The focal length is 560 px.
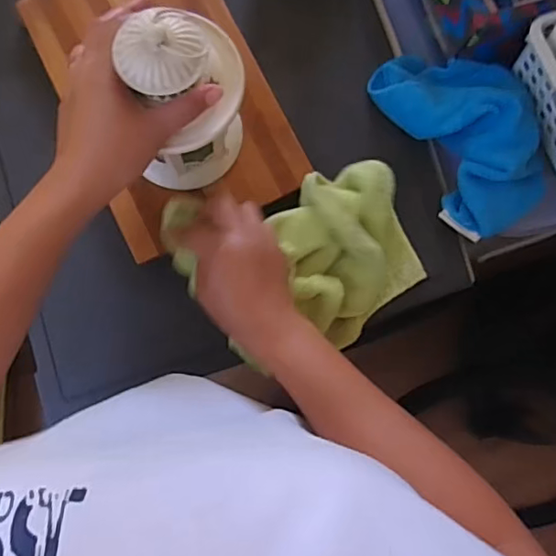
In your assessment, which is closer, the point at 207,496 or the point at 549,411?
the point at 207,496

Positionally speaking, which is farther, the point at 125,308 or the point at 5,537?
the point at 125,308

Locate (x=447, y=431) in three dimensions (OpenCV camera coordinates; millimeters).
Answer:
(409, 365, 1416)

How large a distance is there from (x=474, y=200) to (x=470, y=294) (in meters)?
0.94

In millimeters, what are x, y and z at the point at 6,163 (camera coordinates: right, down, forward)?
(-256, -110, 516)

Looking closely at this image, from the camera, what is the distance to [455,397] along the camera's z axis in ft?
4.64

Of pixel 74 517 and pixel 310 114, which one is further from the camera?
pixel 310 114

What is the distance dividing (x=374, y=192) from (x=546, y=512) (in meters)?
1.14

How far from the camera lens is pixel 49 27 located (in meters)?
0.50

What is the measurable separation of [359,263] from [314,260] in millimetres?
38

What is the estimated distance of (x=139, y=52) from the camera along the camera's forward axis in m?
0.34

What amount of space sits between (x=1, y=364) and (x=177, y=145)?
181 mm

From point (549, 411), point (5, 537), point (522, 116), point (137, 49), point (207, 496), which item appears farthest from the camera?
point (549, 411)

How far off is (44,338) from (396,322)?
3.141 feet

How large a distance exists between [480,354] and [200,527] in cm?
126.8

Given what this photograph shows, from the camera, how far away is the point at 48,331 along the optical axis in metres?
0.49

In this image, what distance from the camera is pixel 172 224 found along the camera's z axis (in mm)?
478

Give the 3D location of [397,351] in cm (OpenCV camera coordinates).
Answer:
(27.2, 16.2, 132.2)

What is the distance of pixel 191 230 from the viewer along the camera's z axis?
0.46m

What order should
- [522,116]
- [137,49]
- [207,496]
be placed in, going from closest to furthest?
1. [207,496]
2. [137,49]
3. [522,116]

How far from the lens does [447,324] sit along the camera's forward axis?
136.6 centimetres

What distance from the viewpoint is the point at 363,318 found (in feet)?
1.64

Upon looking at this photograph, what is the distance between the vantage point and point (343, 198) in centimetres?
46.9
